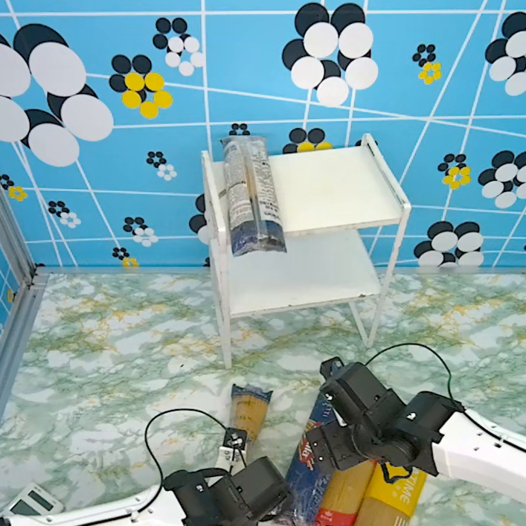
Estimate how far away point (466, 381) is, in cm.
104.1
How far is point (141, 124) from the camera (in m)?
1.022
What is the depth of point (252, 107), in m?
0.972
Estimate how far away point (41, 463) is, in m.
0.942
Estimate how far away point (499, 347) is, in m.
1.093
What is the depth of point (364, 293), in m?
0.968
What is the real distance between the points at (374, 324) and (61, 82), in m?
0.701
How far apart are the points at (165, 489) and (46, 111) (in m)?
0.734
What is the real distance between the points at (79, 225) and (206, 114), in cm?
38.6
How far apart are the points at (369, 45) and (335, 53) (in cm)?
5.5
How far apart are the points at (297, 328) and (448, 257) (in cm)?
40.2
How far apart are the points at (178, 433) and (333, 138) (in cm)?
61.0
